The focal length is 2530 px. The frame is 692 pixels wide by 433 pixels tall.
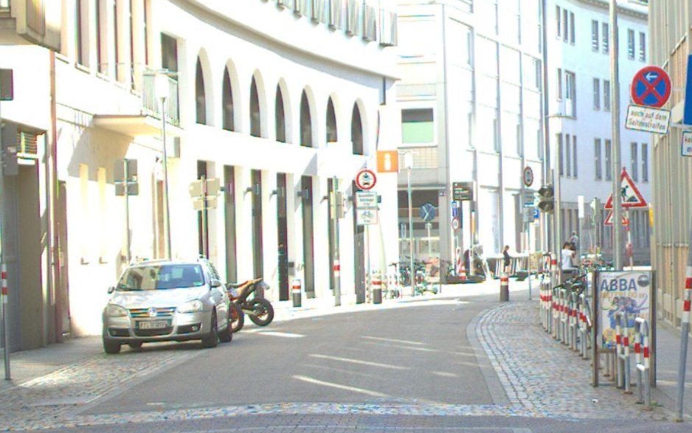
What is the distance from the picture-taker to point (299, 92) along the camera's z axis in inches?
3018

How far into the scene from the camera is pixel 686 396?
25709 millimetres

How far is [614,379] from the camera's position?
28.7 meters

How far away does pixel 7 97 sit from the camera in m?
36.6

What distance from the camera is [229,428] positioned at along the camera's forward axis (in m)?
21.4

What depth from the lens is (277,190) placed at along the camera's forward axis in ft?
248

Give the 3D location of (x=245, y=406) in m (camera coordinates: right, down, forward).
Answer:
(-0.97, 1.82, 24.35)

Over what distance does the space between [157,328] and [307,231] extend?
40.1 m

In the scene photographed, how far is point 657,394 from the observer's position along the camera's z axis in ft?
85.6

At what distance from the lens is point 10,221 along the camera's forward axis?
39249 mm

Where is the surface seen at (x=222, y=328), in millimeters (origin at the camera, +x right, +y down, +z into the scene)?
(-1936, 1751, 39733)

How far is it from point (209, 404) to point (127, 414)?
0.90 metres

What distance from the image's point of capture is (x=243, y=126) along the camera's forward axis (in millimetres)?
68244

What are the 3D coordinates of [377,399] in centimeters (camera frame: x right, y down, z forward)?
(31, 179, 2489)
